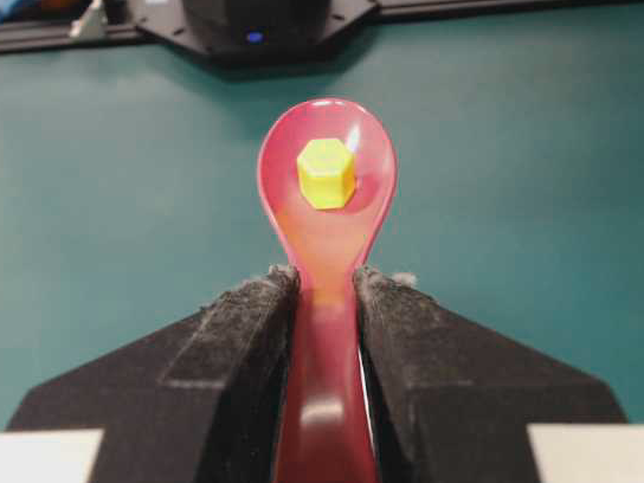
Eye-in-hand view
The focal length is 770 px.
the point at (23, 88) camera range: 60.7 centimetres
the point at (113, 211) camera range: 50.2 centimetres
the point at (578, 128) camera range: 54.4 centimetres
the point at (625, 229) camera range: 47.1 centimetres
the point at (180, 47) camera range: 61.1 centimetres
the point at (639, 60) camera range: 60.1 centimetres
